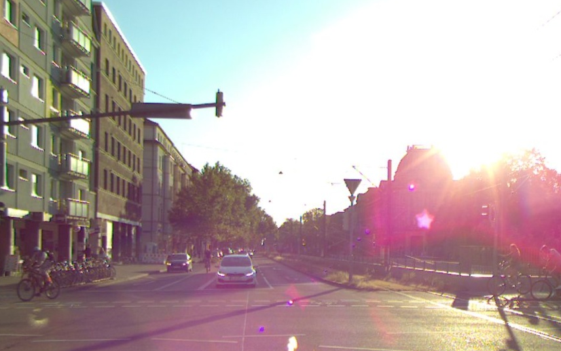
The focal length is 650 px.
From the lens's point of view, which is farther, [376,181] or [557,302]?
[376,181]

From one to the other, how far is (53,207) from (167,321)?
32.2 meters

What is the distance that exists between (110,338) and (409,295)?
13.1m

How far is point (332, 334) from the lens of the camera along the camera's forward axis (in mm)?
11097

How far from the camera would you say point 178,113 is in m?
22.9

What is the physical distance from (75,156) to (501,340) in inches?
1645

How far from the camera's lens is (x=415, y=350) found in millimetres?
9384

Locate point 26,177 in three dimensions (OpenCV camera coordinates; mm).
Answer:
(-14250, 186, 38320)

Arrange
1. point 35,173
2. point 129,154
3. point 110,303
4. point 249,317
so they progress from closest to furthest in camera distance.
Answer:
point 249,317, point 110,303, point 35,173, point 129,154

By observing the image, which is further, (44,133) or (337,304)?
(44,133)

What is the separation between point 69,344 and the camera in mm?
9875

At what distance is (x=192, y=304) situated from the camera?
57.9ft

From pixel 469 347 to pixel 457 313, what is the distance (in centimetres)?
581

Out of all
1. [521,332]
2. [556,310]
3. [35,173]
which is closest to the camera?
[521,332]

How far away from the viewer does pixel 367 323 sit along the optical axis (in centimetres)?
1275

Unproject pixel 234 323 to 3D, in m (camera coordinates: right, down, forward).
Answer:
(-0.90, 2.79, 12.60)

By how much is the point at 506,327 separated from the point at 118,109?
15.3 m

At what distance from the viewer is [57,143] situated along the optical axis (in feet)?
145

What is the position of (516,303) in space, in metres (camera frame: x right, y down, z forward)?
(6.93, 3.58, 18.31)

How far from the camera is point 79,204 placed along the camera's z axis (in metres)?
45.8

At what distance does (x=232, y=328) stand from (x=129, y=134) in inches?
2280

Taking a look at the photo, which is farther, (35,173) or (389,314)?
(35,173)

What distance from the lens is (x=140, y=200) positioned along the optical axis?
244ft
